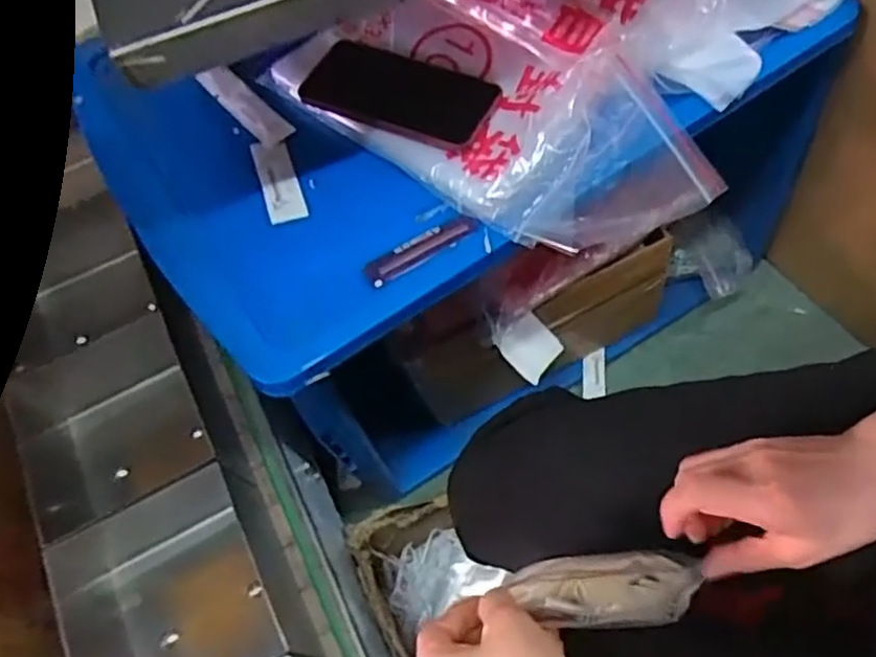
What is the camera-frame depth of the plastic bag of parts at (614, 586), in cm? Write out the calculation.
Edges: (502, 587), (704, 579)
Real span across the line of sight ≈ 12.8 cm
Apparent span = √((704 − 502)² + (587 − 579)²) = 202 px
Focal length ≈ 700 px
Depth = focal length × real span / apparent span = 700 × 12.8 / 202 = 44.4 cm
